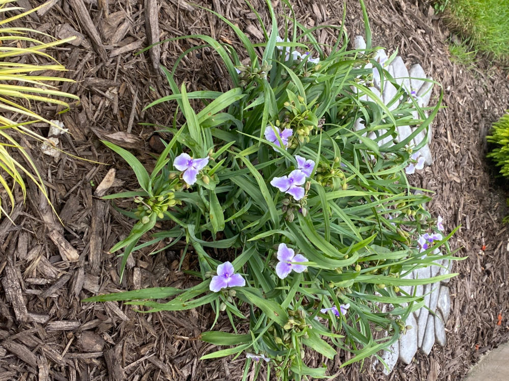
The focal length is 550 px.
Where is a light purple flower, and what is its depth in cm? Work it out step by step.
Location: (226, 278)
Edge pixels: (210, 282), (239, 274)
Apparent size = sqrt((239 - 210)^2 + (282 - 274)^2) = 30 px
Physical size: about 3.8 cm
Depth = focal length * physical size / apparent size = 550 * 3.8 / 30 = 69.7 cm
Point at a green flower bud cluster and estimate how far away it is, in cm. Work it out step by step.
Location: (154, 205)
Edge pixels: (134, 213), (179, 200)
Apparent size = sqrt((179 - 134)^2 + (213 - 200)^2) = 47 px
Physical size: about 5.5 cm
Depth = focal length * physical size / apparent size = 550 * 5.5 / 47 = 64.4 cm
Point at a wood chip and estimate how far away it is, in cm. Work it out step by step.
Location: (96, 235)
Edge pixels: (93, 273), (99, 200)
Apparent size = sqrt((99 - 93)^2 + (273 - 200)^2) = 73 px
Physical size: about 10.3 cm
Depth = focal length * physical size / apparent size = 550 * 10.3 / 73 = 77.6 cm
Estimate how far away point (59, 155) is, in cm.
75.3
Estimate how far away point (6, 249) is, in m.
0.716
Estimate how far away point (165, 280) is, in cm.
81.3
